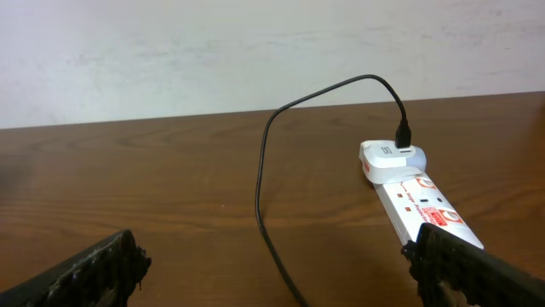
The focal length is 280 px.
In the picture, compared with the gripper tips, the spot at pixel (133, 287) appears lower.
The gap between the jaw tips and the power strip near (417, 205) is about 10.3 inches.
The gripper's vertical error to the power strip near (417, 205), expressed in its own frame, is 4.2 inches down.
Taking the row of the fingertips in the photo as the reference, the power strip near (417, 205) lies above it.
